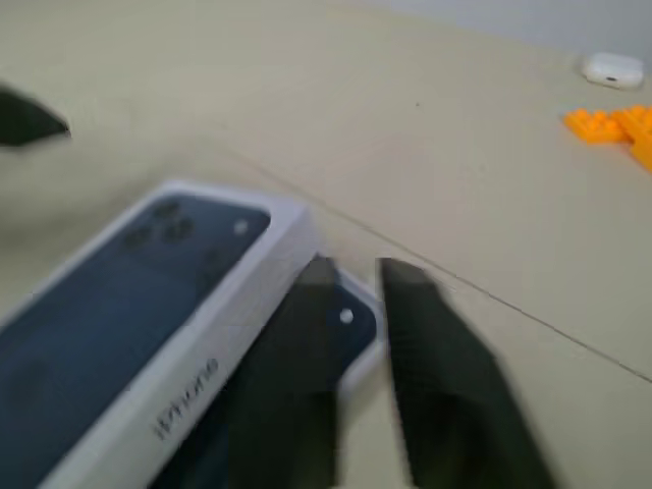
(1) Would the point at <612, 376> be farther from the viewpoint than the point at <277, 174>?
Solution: No
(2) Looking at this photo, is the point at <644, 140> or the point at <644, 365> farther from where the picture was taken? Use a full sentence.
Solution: From the camera's viewpoint, the farther of the point at <644, 140> and the point at <644, 365> is the point at <644, 140>.
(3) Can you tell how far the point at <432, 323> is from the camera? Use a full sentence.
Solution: Looking through the camera, the point at <432, 323> is about 7.0 cm away.
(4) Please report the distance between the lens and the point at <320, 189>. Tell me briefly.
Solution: The point at <320, 189> is at a depth of 26.9 cm.
